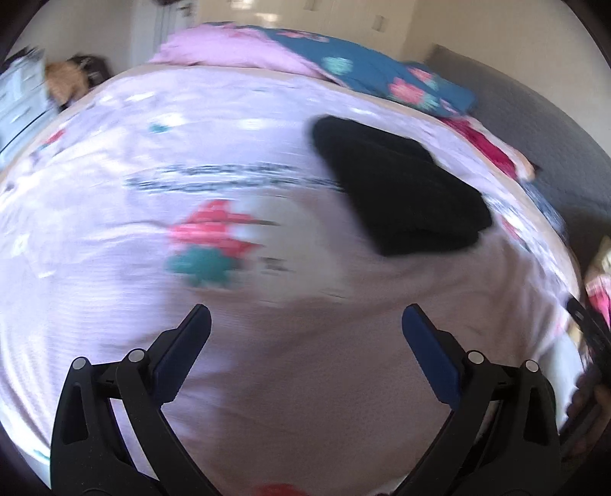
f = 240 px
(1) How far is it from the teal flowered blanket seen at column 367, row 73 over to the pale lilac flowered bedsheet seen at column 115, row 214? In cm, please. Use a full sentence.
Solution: Measured point to point, the teal flowered blanket seen at column 367, row 73 and the pale lilac flowered bedsheet seen at column 115, row 214 are 110.5 cm apart.
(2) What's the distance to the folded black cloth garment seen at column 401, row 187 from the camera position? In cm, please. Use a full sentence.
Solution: Relative to the camera, the folded black cloth garment seen at column 401, row 187 sits at a depth of 23.2 cm.
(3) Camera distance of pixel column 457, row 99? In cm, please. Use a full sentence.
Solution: The estimated depth of pixel column 457, row 99 from the camera is 100.0 cm.
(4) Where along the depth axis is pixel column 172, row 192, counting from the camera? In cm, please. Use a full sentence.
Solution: The z-distance from the camera to pixel column 172, row 192 is 22.6 cm.
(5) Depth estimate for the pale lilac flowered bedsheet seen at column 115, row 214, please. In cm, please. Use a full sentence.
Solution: Relative to the camera, the pale lilac flowered bedsheet seen at column 115, row 214 sits at a depth of 18.2 cm.
